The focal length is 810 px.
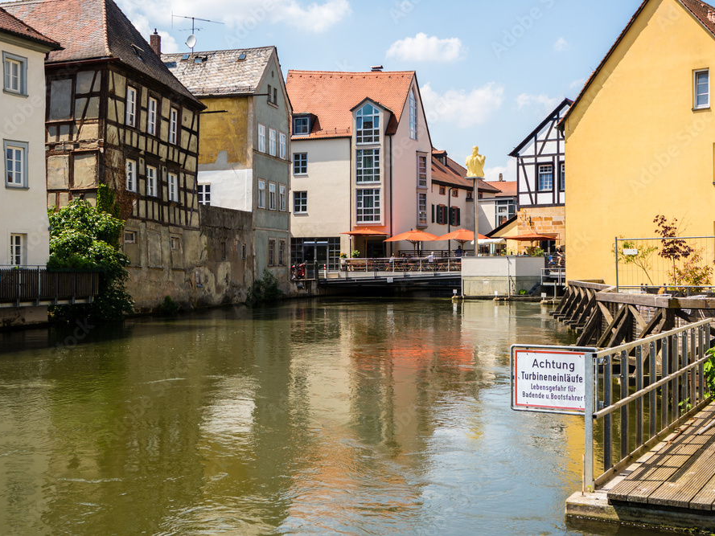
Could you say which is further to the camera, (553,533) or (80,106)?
(80,106)

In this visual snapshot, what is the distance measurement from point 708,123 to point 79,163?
2189cm

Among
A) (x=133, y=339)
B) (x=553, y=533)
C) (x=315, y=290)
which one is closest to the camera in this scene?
(x=553, y=533)

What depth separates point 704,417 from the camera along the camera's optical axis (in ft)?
31.3

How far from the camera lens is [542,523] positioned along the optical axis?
703 centimetres

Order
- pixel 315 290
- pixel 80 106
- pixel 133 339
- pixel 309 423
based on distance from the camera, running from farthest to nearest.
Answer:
pixel 315 290
pixel 80 106
pixel 133 339
pixel 309 423

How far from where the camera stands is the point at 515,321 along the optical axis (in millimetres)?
30220

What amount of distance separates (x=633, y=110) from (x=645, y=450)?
770 inches

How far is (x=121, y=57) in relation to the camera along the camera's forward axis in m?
30.7

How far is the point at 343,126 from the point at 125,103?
28.1 metres

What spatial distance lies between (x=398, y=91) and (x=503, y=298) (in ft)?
75.1

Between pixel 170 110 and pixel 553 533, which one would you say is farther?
pixel 170 110

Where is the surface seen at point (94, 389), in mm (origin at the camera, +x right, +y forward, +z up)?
(-4661, 14373, -2152)

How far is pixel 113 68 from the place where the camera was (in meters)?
30.7

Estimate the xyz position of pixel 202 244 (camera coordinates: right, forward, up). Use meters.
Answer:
(-7.29, 38.12, 1.09)

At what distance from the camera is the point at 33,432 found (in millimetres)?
10836

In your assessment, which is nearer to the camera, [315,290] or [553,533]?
[553,533]

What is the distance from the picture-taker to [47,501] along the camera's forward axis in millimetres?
7777

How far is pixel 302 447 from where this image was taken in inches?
394

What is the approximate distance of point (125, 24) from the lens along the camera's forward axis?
34.4 m

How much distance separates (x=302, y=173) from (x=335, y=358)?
1590 inches

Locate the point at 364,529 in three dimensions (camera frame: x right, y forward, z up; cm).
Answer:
(6, 692, -223)

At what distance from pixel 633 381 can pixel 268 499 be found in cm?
928
